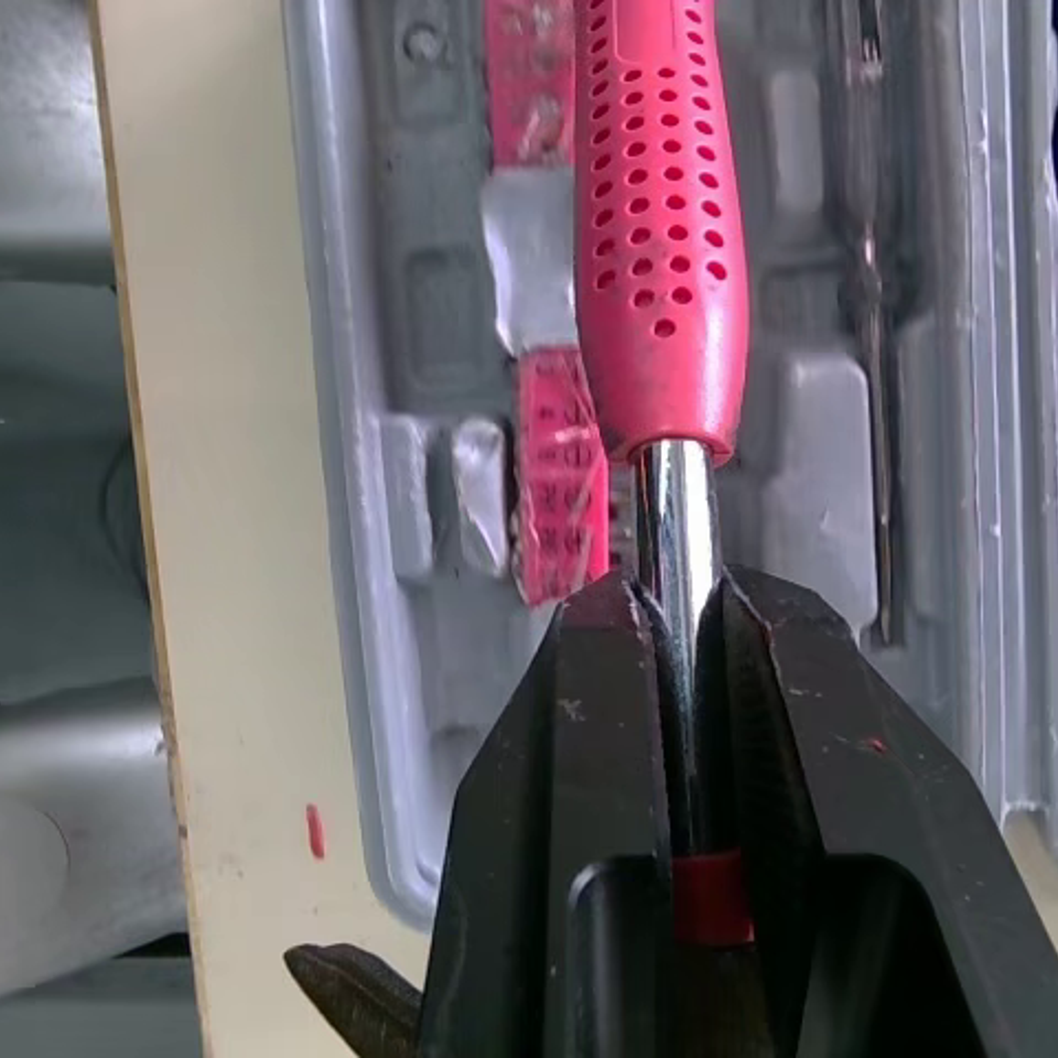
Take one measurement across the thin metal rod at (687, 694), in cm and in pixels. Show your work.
Actual size ≈ 4.3 cm
Edge pixels: (673, 441), (696, 852)
Size in pixels = √((696 - 673)² + (852 - 441)²) = 412 px
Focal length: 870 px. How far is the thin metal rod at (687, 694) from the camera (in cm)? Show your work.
Depth = focal length × actual size / size in pixels = 870 × 4.3 / 412 = 9.1 cm
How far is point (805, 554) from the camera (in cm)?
15.8
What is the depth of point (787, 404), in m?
0.16
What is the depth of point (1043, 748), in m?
0.16
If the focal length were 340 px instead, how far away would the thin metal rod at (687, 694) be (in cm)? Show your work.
Depth = focal length × actual size / size in pixels = 340 × 4.3 / 412 = 3.5 cm
